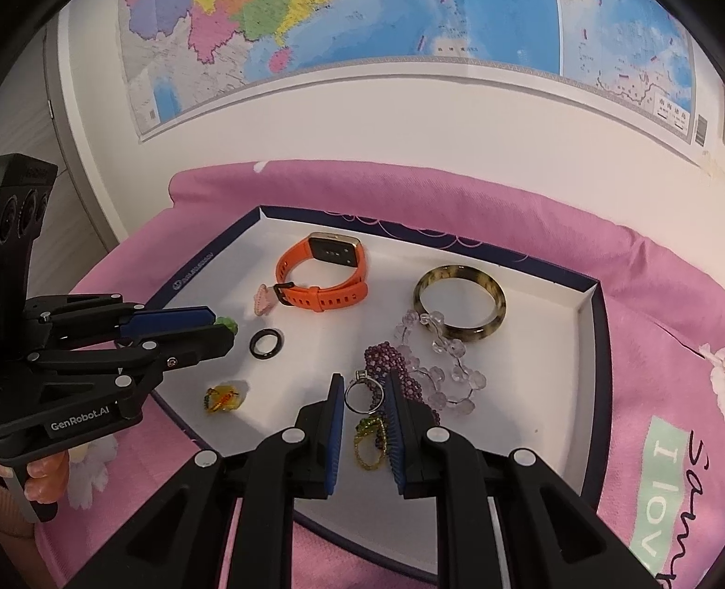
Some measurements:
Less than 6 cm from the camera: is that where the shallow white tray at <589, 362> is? Nope.
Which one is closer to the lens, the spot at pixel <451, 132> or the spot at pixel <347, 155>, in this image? The spot at pixel <451, 132>.
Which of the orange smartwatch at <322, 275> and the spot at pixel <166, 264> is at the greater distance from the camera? The spot at pixel <166, 264>.
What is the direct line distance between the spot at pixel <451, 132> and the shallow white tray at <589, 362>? 21.4 cm.
